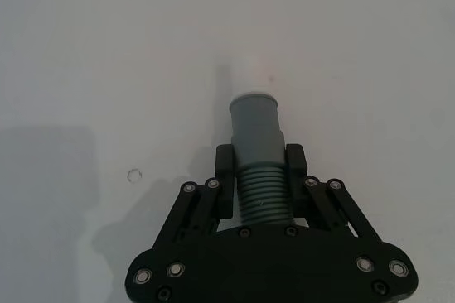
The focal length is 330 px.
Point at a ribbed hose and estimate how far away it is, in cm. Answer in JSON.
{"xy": [260, 197], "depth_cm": 14.9}
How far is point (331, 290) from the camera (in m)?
0.094
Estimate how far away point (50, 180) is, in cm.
16.6
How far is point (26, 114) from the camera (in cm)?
18.1
